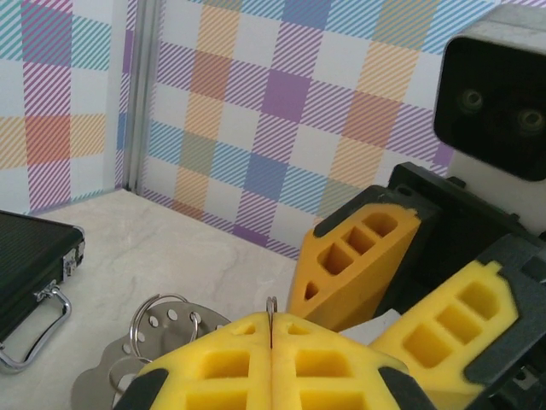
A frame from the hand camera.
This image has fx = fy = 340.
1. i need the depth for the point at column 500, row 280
about 10.1 centimeters
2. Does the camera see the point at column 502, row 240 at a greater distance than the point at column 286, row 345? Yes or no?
yes
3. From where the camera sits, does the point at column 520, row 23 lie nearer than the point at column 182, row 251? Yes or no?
yes
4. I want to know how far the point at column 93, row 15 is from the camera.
about 62.0 centimeters
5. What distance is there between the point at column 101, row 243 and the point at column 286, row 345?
about 57.2 centimeters
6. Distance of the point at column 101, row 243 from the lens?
about 56.6 centimeters
